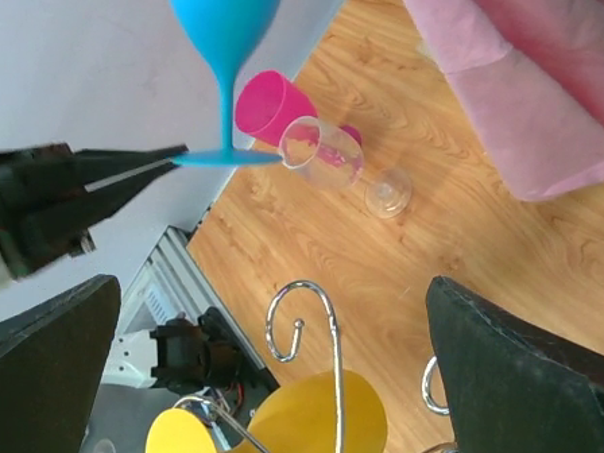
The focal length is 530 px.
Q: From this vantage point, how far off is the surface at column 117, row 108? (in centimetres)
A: I'd say 78.3 centimetres.
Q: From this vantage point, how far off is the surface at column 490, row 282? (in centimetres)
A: I'd say 56.5 centimetres.
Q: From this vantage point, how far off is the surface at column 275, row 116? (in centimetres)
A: I'd say 60.0 centimetres.
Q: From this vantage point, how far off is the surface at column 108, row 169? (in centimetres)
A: I'd say 32.5 centimetres.
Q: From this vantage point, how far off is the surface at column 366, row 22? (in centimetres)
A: I'd say 78.0 centimetres.
